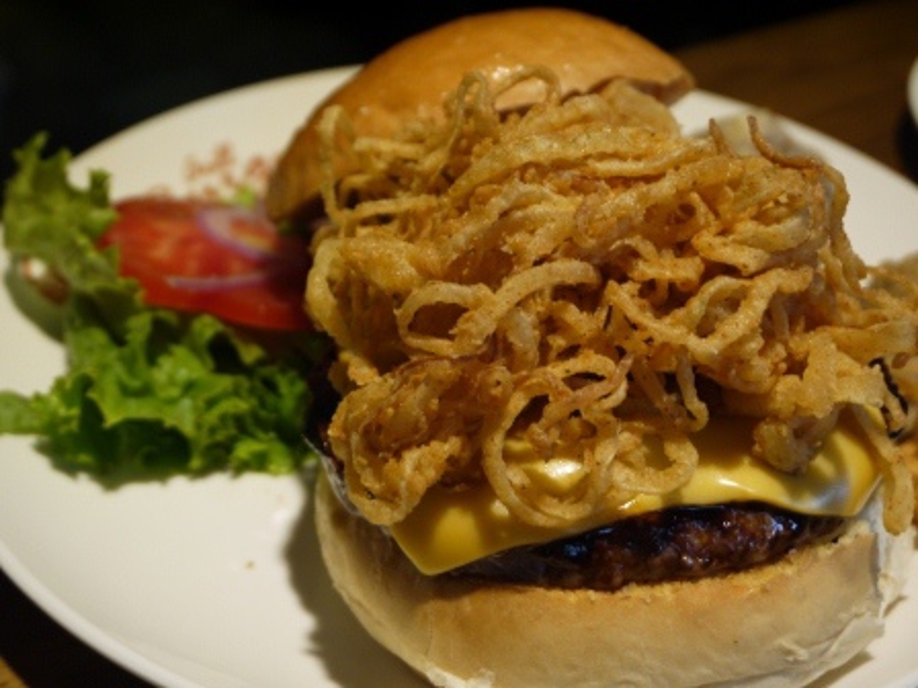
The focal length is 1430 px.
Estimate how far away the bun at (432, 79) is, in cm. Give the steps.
Edges: (264, 201), (688, 71)
Real size ≈ 11.6 cm
Apparent size = √((688 - 264)² + (201 - 71)²) = 443 px
Depth = focal length · real size / apparent size = 1430 · 11.6 / 443 = 37.4 cm
